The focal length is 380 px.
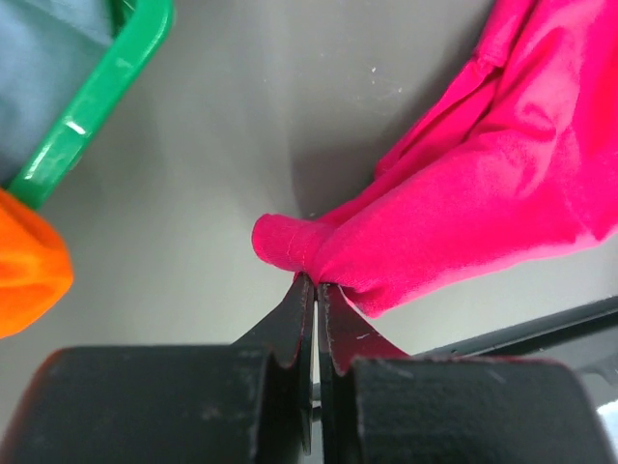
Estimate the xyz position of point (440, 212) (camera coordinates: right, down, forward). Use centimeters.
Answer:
(6.2, -1.0, 18.3)

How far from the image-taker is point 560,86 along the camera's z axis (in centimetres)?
20.5

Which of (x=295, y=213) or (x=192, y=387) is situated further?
(x=295, y=213)

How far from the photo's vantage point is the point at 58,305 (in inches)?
8.60

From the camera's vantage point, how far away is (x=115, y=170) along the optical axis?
0.198m

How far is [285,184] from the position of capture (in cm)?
22.8

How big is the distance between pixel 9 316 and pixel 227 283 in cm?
12.2

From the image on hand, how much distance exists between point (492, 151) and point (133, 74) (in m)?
0.173

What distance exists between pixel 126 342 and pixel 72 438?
0.785 ft

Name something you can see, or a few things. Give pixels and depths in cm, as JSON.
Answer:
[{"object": "cloth", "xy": [463, 204], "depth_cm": 18.9}, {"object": "orange shirt", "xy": [30, 271], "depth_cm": 12.7}]

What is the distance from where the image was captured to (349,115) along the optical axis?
0.222m

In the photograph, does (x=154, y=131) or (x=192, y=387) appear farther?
(x=154, y=131)

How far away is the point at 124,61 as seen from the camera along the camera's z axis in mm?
128

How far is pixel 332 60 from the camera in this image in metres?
0.207

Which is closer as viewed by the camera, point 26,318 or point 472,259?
point 26,318

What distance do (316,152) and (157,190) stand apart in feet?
0.305

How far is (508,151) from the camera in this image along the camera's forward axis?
0.202 metres

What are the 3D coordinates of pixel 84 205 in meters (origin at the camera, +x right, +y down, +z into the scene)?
(-0.123, -0.015, 0.200)
